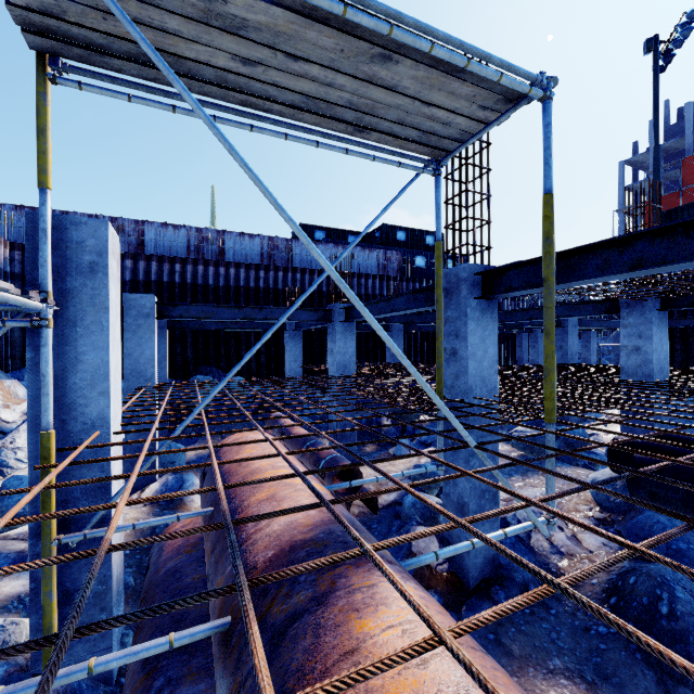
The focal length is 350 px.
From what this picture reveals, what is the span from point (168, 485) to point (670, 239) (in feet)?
30.2

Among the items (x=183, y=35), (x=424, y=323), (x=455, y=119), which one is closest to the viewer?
(x=183, y=35)

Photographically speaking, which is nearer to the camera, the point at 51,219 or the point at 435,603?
the point at 435,603

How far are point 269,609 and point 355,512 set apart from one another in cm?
592

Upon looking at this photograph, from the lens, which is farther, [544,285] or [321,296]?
[321,296]

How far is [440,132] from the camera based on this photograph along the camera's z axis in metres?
3.85

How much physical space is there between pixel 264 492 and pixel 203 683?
49.2 inches

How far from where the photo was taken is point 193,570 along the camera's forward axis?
361 centimetres

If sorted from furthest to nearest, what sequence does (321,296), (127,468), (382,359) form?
(382,359), (321,296), (127,468)

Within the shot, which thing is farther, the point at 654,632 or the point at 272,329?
the point at 654,632

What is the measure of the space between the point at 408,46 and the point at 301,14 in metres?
0.85

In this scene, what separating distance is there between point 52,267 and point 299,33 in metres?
2.84

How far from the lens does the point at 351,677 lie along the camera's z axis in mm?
845

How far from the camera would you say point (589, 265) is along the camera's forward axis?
3.80 metres

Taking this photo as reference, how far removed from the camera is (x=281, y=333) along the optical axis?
18766 millimetres

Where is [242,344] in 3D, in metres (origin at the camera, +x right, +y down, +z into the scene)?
(-5.40, -0.14, 17.92)

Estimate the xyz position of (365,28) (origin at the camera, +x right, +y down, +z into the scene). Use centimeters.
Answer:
(14, -237, 259)

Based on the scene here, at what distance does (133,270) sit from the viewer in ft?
52.6

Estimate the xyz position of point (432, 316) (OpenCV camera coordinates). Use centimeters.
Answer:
(279, -101, 1136)

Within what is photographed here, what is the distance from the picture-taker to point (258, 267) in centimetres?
1834

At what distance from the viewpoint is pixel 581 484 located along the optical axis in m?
1.92

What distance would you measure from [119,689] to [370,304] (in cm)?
717

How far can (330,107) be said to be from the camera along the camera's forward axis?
11.3ft
